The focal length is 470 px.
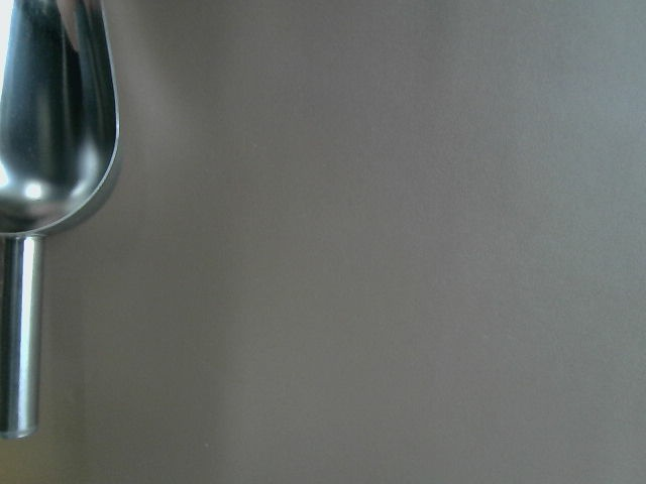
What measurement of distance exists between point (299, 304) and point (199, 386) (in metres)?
0.077

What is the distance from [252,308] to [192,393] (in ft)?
0.207

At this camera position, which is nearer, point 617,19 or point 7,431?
point 7,431

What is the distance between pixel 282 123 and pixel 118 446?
0.214 metres

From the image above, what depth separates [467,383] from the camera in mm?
281

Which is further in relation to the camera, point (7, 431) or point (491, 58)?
point (491, 58)

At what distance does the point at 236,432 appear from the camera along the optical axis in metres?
0.279

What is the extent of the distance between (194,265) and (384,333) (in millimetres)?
118

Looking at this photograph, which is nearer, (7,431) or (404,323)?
(7,431)

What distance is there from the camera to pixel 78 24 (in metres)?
0.235

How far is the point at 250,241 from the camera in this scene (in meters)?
0.269

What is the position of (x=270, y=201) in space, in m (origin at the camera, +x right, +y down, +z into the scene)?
(-0.031, -0.023, 0.267)

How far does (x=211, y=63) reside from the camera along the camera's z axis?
10.21 inches

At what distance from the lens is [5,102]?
9.29 inches

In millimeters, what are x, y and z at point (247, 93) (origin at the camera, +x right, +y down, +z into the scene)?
(-43, -83, 261)

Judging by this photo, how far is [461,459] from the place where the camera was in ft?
0.935

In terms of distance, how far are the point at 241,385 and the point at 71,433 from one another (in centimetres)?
10.5

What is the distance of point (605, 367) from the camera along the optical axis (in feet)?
0.926

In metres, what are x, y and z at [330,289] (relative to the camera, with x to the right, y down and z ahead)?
(0.004, 0.029, 0.273)

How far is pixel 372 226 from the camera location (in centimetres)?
27.0

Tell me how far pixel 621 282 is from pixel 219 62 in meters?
0.267
